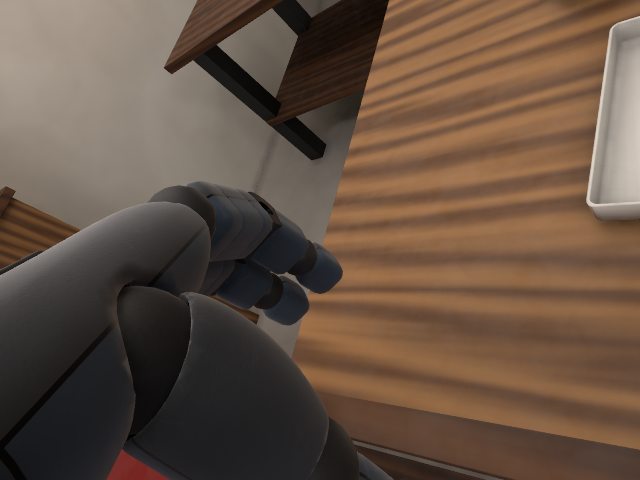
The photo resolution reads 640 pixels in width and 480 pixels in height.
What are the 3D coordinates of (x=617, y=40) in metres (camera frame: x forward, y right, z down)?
(0.446, 0.287, -0.193)

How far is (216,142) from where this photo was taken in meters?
2.449

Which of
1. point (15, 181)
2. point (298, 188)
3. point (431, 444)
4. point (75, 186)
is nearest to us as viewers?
point (431, 444)

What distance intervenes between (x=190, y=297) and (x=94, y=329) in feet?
0.061

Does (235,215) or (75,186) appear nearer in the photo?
(235,215)

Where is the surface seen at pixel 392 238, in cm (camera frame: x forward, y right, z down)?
(53.8, 8.4, -0.2)

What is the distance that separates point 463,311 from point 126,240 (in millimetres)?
399

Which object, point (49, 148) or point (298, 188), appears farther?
point (298, 188)

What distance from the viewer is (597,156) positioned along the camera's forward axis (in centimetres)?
39.3

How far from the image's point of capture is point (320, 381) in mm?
511

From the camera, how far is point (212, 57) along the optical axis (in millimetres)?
1879

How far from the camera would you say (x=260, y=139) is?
2675 millimetres

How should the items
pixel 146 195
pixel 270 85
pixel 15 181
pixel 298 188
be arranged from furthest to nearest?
pixel 270 85
pixel 298 188
pixel 146 195
pixel 15 181

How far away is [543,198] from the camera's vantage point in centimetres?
43.5

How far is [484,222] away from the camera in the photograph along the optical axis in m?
0.466

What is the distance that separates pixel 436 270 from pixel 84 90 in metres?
1.992

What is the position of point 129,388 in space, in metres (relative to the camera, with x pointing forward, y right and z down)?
(0.062, -0.025, 0.020)

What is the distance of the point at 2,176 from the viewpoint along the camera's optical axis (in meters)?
1.730

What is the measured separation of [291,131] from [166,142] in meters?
0.612

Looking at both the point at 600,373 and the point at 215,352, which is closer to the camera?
the point at 215,352

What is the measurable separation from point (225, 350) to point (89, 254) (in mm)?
26

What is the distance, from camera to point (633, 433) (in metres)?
0.312

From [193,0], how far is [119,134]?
892 mm
